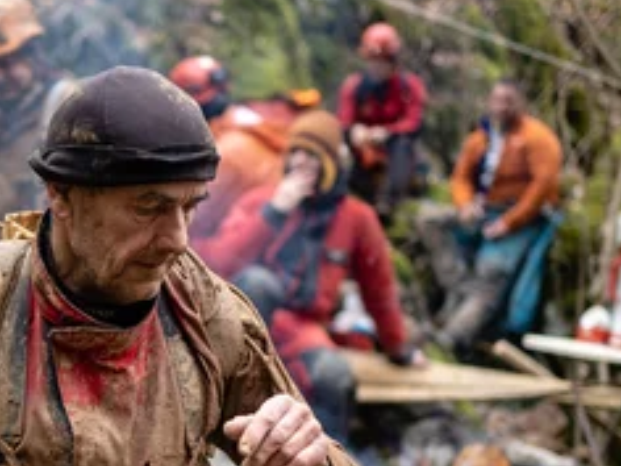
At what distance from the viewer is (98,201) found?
2317 mm

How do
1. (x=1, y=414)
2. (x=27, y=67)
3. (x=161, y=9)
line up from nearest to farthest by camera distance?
(x=1, y=414) → (x=27, y=67) → (x=161, y=9)

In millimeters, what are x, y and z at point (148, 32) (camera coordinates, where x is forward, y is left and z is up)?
(11539, 1488, 1822)

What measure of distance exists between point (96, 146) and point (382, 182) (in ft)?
28.7

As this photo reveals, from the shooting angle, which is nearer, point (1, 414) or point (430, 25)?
point (1, 414)

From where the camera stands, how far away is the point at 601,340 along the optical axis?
7.13m

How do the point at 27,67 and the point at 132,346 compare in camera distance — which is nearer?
the point at 132,346

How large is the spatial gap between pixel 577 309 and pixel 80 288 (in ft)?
26.9

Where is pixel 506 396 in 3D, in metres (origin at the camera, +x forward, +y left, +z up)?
(8.02, -1.21, -1.03)

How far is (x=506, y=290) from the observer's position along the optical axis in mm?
10457

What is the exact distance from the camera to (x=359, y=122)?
422 inches

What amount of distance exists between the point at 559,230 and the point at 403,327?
3024 mm

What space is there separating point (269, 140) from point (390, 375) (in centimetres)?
182

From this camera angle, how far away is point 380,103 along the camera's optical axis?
35.0ft

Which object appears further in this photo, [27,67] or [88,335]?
[27,67]

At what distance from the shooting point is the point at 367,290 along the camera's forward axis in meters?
8.35

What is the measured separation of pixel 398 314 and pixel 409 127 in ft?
8.94

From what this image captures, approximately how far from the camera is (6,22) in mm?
7745

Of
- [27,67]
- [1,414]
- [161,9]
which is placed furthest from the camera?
[161,9]

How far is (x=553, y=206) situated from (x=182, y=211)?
8.29 meters

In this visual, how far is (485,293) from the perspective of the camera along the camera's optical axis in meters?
10.4

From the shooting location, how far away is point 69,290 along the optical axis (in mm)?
2399

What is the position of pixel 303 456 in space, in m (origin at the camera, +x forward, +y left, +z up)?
(2.28, 0.01, -0.41)
